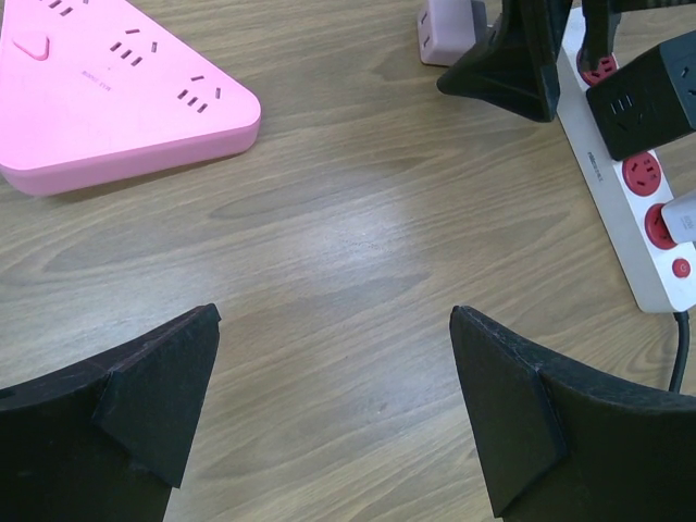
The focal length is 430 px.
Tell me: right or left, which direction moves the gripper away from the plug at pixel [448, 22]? Left.
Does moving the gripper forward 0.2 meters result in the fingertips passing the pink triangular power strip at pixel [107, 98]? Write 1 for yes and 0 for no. 1
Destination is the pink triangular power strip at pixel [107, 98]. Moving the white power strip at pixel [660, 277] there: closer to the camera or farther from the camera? Closer.
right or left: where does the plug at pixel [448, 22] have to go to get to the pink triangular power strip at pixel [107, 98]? Left.
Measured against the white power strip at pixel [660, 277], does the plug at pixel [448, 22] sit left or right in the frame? Left.
